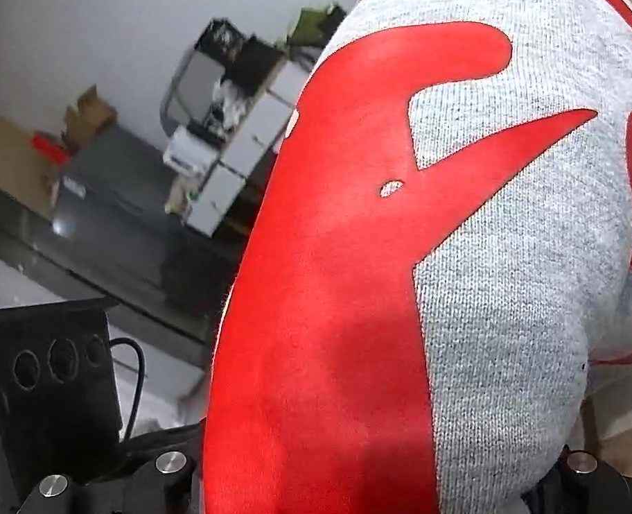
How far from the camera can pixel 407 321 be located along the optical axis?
6.2 centimetres

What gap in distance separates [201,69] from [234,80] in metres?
0.397

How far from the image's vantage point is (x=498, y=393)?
2.28 inches

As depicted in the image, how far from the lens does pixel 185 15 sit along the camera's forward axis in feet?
5.540

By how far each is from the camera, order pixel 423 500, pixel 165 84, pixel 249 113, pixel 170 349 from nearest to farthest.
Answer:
1. pixel 423 500
2. pixel 249 113
3. pixel 165 84
4. pixel 170 349

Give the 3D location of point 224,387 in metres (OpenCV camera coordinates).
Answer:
(-0.018, 0.024, 0.077)

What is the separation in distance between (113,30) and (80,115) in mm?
461

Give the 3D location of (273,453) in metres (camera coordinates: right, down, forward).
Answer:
(-0.008, 0.032, 0.065)

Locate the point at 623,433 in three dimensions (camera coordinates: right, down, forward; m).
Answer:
(0.182, 0.108, 0.194)

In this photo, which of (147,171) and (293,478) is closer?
(293,478)

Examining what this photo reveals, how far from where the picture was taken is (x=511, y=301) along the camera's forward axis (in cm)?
6.0

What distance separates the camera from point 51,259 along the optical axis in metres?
2.406

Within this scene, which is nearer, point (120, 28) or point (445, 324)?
point (445, 324)

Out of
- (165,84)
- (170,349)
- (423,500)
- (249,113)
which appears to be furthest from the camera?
(170,349)

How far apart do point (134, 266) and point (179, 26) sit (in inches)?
51.25

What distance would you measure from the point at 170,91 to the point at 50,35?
0.849m

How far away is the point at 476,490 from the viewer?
55 millimetres

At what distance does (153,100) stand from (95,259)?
39.24 inches

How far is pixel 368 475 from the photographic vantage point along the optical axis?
58mm

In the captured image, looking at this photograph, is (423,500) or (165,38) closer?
(423,500)

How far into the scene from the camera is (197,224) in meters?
1.969

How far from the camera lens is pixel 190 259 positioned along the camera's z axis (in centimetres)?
216.1

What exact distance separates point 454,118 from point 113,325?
3.145m
